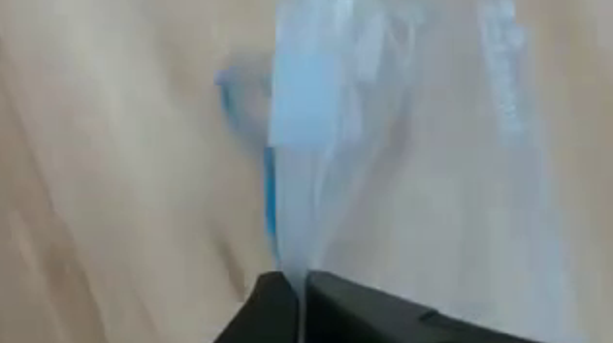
> I want to know how far pixel (528,16) is from pixel (115,136). Report lengths in mm.
about 156 millimeters
> How far does pixel (167,247) lie from the point of view of this shot, in mm?
about 221 millimeters
> what is distance of pixel (390,175) to the camera
Report lengths in mm.
about 234 millimeters
> What's the camera's distance to pixel (507,185), in mm?
about 239 millimeters
> What's the camera's distance to pixel (115,136), in mm?
about 220 millimeters
> How far back from the lens is pixel (429,192), in mm?
about 235 millimeters
